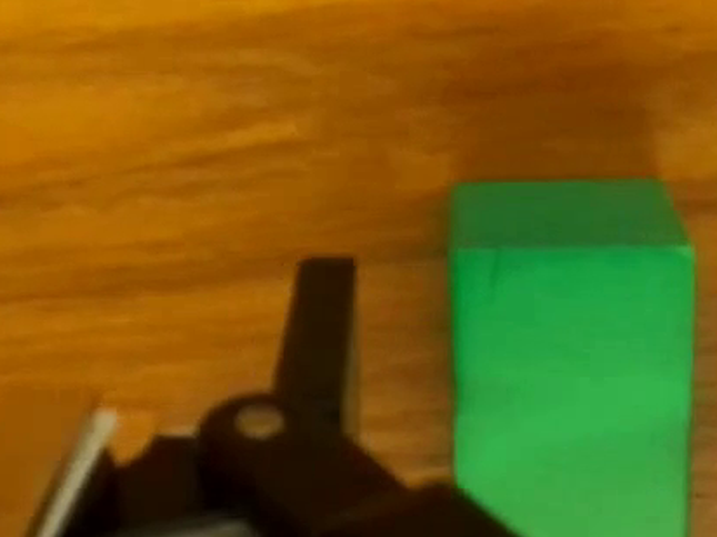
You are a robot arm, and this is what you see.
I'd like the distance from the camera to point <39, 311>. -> 199 millimeters
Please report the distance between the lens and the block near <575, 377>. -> 159 millimeters
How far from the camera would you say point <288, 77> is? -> 183 millimeters
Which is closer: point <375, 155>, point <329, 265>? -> point <329, 265>
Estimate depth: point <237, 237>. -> 192 millimeters
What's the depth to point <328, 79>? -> 182 millimeters
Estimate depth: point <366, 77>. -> 182 millimeters
